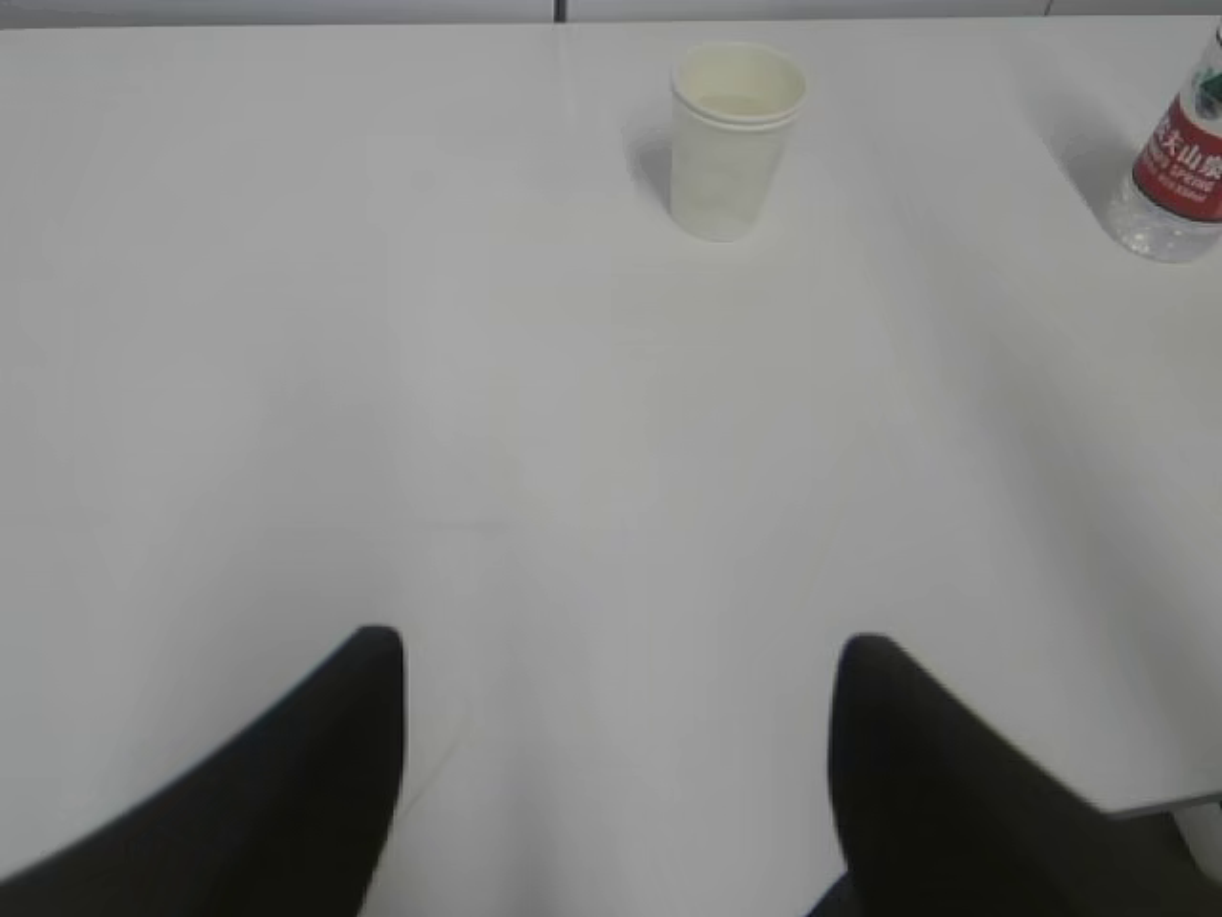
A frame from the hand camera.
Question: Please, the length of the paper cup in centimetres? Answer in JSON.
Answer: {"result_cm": 10.3}

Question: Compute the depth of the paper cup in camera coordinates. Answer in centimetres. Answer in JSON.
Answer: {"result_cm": 52.8}

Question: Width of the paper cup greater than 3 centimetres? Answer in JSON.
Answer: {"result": true}

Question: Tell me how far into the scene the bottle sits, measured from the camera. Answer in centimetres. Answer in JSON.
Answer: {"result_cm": 52.4}

